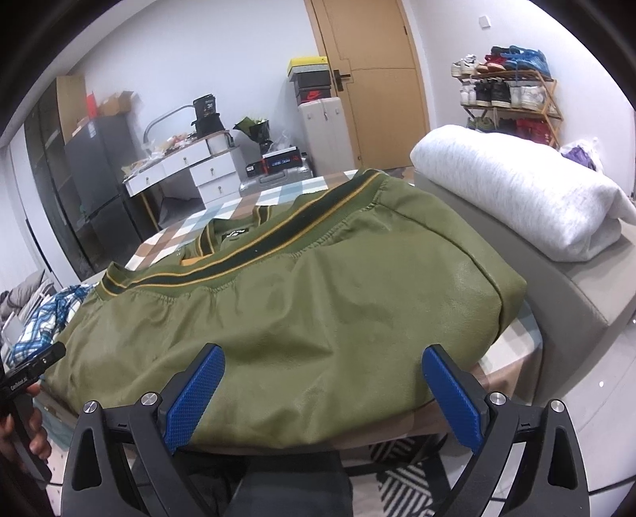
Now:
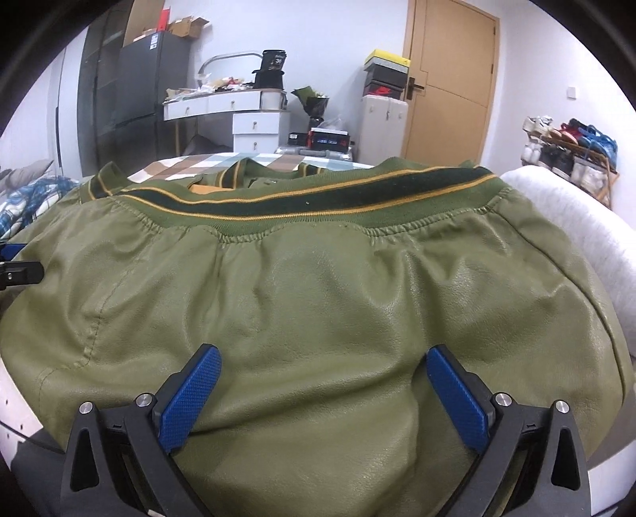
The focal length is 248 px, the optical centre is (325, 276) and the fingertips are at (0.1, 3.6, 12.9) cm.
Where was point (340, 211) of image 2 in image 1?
[276, 248]
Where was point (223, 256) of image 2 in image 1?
[215, 300]
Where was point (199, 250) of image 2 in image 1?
[200, 302]
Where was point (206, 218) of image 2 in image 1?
[199, 282]
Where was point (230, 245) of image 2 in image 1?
[218, 293]
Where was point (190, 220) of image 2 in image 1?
[190, 287]
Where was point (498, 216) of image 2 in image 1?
[381, 206]
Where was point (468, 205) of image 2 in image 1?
[358, 207]
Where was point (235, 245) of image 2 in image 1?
[220, 292]
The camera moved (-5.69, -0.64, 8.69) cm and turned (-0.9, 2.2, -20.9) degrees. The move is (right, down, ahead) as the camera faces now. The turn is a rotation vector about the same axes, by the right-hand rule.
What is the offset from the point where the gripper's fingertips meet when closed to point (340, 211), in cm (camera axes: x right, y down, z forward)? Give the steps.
Match in image 1: (276, 248)
Lens distortion: small
Without the rotation = (276, 248) rotated by (0.9, -2.2, 20.9) degrees = (280, 226)
Shift in x = 280 − 340 = -60 px
Pixels from centre = 280 − 325 = -45 px
Depth = (focal length × move right − pixels from centre × move ahead) / shift = (248 × (-5.69) − (-45) × 8.69) / (-60) = (-1411.12 − (-391.05)) / (-60) = -1020.07 / (-60) = 17.0 cm
Right of the camera = (x − centre x) × depth / focal length = (340 − 325) × 17.0 / 248 = 1.0 cm
Down from the camera = (y − centre y) × depth / focal length = (211 − 276) × 17.0 / 248 = -4.5 cm
From the fingertips = (right, down, depth) − fingertips = (1.0, -4.5, 17.0) − (0.1, 3.6, 12.9) = (0.9, -8.1, 4.1) cm
Between the fingers? no
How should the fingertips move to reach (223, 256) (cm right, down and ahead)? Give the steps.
Match in image 1: (215, 300)
Lens distortion: too large to triangulate
Depth by eye ≈ 14.1 cm
Right of the camera ≈ -6.2 cm
Down from the camera ≈ -1.2 cm
From the fingertips = (right, down, depth) − fingertips = (-6.2, -1.2, 14.1) − (0.1, 3.6, 12.9) = (-6.3, -4.8, 1.2) cm
Between the fingers? no
